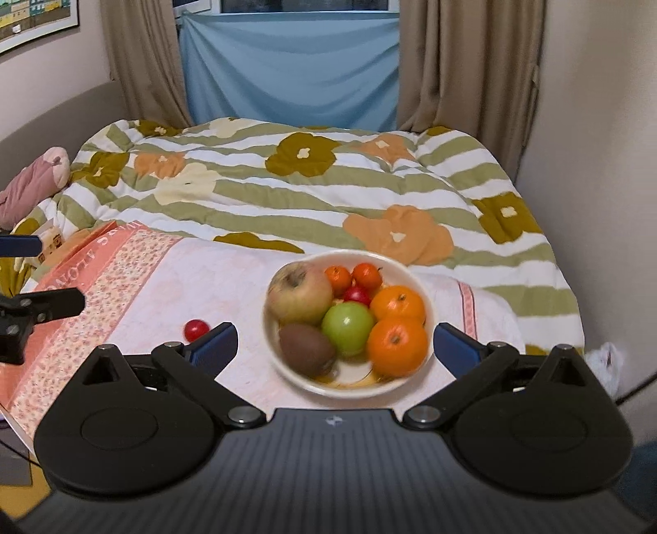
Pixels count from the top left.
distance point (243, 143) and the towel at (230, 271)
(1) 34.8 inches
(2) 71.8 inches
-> (1)
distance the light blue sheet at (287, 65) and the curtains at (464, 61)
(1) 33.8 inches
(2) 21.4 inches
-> (1)
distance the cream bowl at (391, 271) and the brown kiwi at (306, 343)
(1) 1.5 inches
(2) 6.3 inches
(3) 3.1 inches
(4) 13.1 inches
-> (2)
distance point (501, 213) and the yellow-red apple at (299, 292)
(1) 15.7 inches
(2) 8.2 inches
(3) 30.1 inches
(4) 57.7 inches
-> (3)
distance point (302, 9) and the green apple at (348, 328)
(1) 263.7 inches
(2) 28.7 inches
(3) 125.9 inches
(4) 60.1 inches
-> (4)
